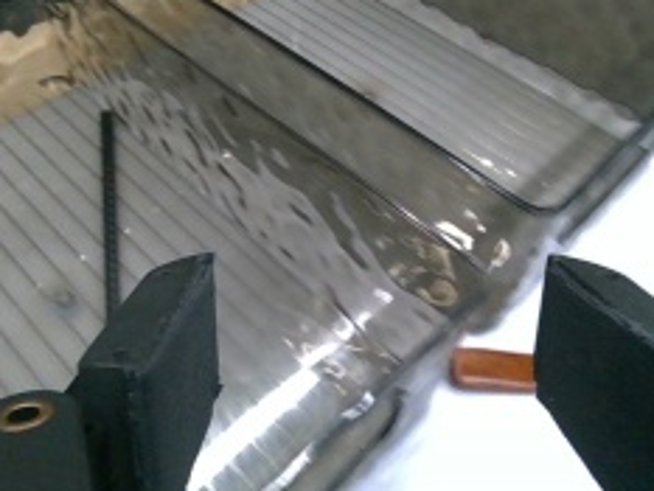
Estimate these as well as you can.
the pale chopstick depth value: No pale chopstick visible
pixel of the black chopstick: column 110, row 211
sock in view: 0
